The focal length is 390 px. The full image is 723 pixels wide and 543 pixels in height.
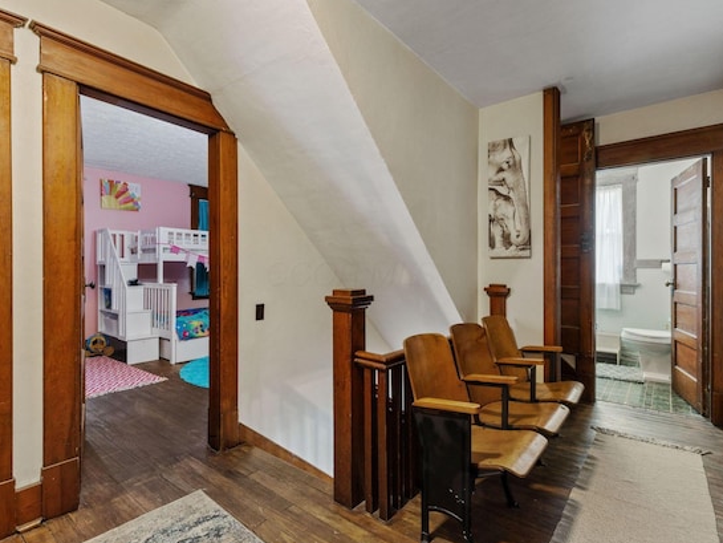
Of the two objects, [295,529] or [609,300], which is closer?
[295,529]

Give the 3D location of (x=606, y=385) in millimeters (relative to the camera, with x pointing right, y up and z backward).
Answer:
(2550, -1189, -4124)

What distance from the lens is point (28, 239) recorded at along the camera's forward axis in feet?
5.38

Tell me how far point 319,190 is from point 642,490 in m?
2.50

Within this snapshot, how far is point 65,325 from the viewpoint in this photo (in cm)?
174

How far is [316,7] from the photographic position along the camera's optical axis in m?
1.74

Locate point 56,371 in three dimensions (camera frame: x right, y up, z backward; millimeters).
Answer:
(-1374, -448, -1710)

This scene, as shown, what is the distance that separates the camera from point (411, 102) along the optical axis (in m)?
2.45

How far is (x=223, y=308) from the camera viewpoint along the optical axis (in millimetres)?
2377

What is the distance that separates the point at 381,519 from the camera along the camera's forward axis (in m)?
1.78

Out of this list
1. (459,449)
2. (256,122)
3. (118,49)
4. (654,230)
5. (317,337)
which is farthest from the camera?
(654,230)

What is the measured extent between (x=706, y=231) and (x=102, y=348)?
21.2 ft

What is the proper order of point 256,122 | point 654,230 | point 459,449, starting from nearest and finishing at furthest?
point 459,449 < point 256,122 < point 654,230

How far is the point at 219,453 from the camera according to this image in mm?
2377

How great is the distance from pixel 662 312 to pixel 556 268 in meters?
3.12

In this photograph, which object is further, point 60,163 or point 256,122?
point 256,122

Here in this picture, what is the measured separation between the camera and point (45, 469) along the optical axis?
1681 mm

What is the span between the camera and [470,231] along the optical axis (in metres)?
3.24

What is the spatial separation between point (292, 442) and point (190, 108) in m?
2.44

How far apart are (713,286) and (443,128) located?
2.40 meters

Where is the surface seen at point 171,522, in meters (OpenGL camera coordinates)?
(-0.85, -1.13, -1.72)

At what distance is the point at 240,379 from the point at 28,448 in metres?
1.10
